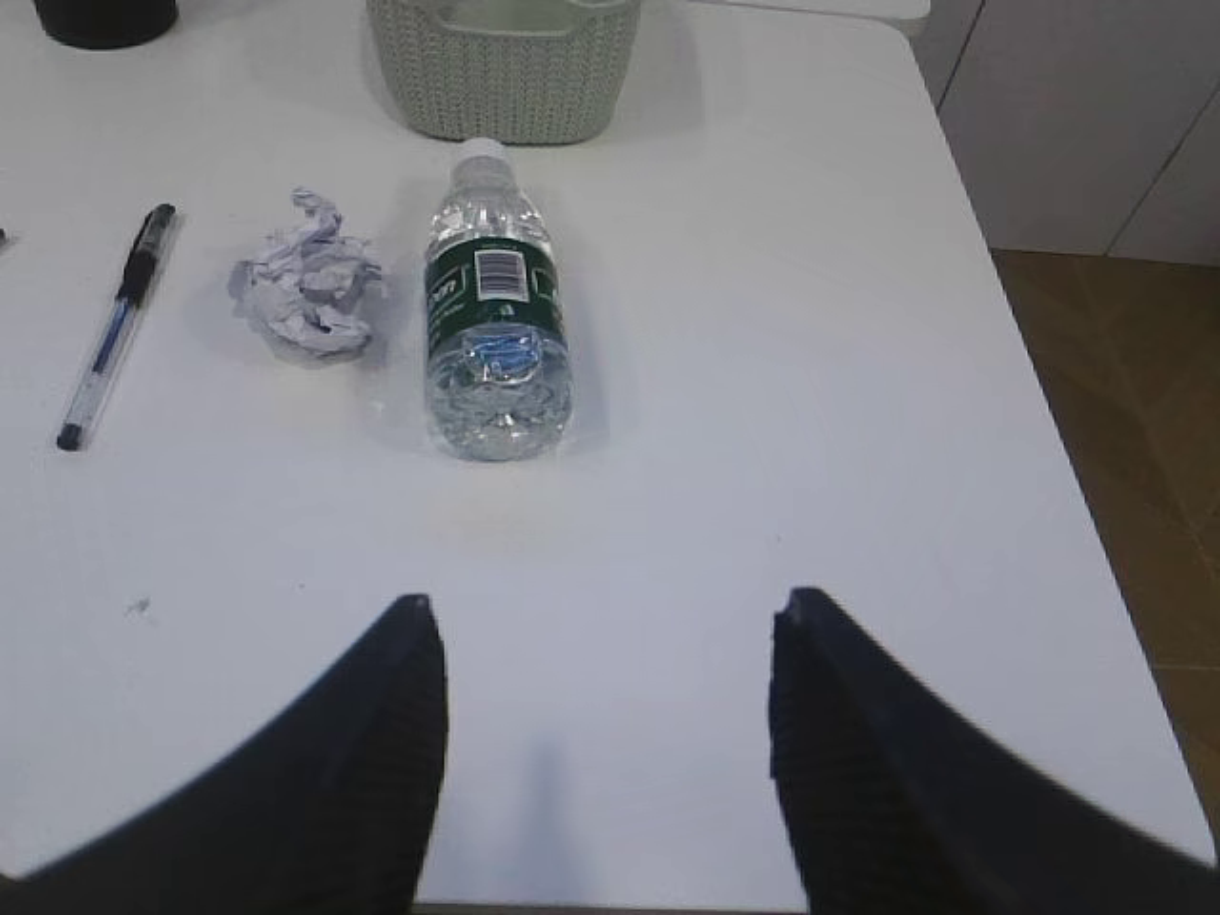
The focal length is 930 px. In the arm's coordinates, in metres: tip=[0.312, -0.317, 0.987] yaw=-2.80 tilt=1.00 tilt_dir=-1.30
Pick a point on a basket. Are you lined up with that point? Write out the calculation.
Basket: at (506, 67)
Where the gripper would land if lowered vertically: (527, 871)
Offset right in the image ≈ -0.022 m
Offset up in the image ≈ 0.388 m
Image right, in the arm's axes = (cos(yaw), sin(yaw)) = (cos(-2.80), sin(-2.80)) = (-0.942, -0.335)
Image up, in the arm's axes = (-sin(yaw), cos(yaw)) = (0.335, -0.942)
Move = offset right * image right + offset up * image up = -0.022 * (-0.942, -0.335) + 0.388 * (0.335, -0.942) = (0.151, -0.358) m
Goal = tip + move = (0.312, -0.317) + (0.151, -0.358) = (0.463, -0.675) m
Length of the move = sqrt(0.151^2 + (-0.358)^2) = 0.389 m
Lined up (within 0.02 m)? 0.389 >= 0.02, so no
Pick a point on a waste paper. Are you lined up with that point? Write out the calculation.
Waste paper: at (305, 296)
Where the gripper would land if lowered vertically: (527, 871)
Offset right in the image ≈ -0.102 m
Offset up in the image ≈ 0.225 m
Image right, in the arm's axes = (cos(yaw), sin(yaw)) = (cos(-2.80), sin(-2.80)) = (-0.942, -0.335)
Image up, in the arm's axes = (-sin(yaw), cos(yaw)) = (0.335, -0.942)
Move = offset right * image right + offset up * image up = -0.102 * (-0.942, -0.335) + 0.225 * (0.335, -0.942) = (0.171, -0.178) m
Goal = tip + move = (0.312, -0.317) + (0.171, -0.178) = (0.483, -0.495) m
Length of the move = sqrt(0.171^2 + (-0.178)^2) = 0.247 m
Lined up (within 0.02 m)? 0.247 >= 0.02, so no
